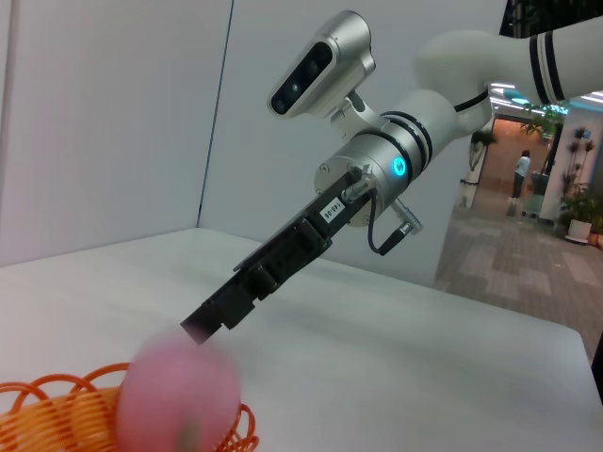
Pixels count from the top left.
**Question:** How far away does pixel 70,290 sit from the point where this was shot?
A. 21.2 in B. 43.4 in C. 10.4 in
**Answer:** A

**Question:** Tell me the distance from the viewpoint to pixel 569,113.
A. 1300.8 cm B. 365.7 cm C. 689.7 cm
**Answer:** B

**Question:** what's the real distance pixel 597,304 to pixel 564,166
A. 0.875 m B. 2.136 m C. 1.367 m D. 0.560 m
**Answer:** C

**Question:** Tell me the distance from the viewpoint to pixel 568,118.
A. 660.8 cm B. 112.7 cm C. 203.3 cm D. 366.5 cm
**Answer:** D

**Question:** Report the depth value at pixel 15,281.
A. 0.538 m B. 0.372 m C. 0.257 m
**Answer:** A

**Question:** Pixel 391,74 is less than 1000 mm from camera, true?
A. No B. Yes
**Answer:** B

